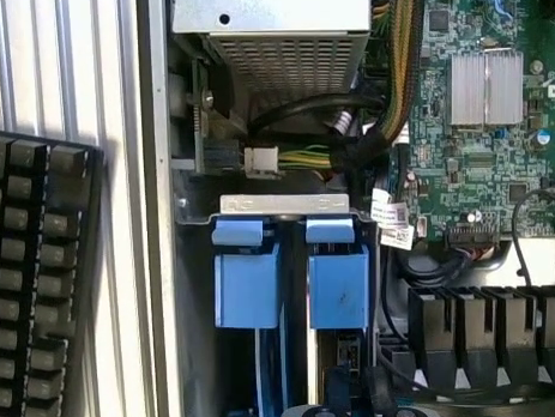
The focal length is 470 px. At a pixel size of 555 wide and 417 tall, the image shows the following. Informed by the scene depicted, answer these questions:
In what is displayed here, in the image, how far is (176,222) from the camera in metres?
0.158

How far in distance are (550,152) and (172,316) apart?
0.257 m

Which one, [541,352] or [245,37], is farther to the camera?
[541,352]

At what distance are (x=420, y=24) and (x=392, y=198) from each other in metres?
0.084

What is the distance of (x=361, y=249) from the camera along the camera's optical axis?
0.166m

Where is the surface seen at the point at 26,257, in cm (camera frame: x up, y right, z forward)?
(-3.1, -15.6, 30.7)

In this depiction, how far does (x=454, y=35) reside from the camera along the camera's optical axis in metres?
0.289

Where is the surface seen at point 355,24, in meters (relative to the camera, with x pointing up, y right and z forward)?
(0.058, 0.025, 0.150)

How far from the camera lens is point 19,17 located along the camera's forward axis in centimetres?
33.5

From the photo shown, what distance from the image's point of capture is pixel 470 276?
30.8cm

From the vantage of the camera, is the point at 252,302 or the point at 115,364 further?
the point at 115,364

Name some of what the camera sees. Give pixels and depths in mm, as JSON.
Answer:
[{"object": "disk", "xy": [348, 349], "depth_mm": 170}, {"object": "drive bays", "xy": [290, 280], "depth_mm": 187}, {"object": "keyboard", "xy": [2, 316], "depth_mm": 304}]

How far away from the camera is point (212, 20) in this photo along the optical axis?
15.4cm

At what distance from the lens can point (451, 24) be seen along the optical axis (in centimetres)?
28.9

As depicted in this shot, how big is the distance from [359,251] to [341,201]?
0.78 inches

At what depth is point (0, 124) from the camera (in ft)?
1.108

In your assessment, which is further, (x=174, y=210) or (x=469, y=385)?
(x=469, y=385)

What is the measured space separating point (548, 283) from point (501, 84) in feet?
0.453
